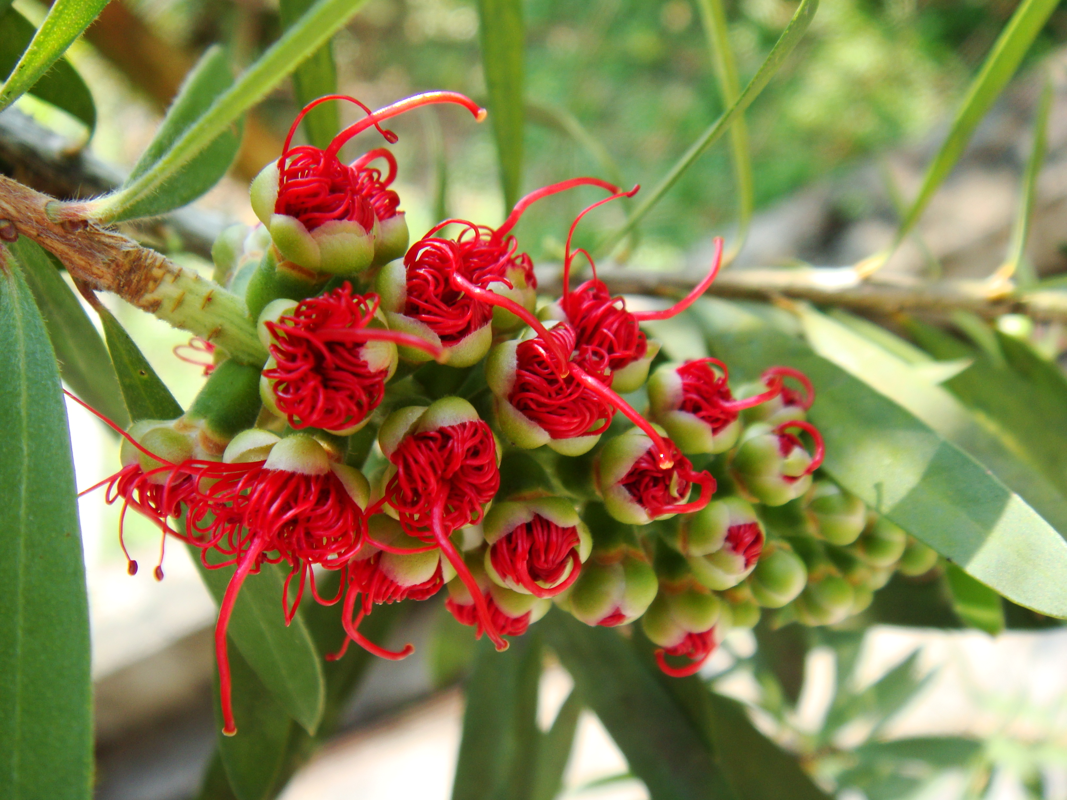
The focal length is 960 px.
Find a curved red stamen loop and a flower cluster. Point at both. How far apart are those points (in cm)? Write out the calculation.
Curved red stamen loop: at (221, 634), depth: about 7.1 cm
Flower cluster: at (490, 437), depth: about 7.2 cm
Difference in the image plane: about 2.5 cm
Depth difference = 7.2 - 7.1 = 0.1 cm
Total distance = sqrt(difference in the image plane^2 + depth difference^2) = sqrt(2.5^2 + 0.1^2) = 2.5 cm
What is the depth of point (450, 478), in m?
0.072
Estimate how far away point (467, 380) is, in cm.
8.1
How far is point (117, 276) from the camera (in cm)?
7.2
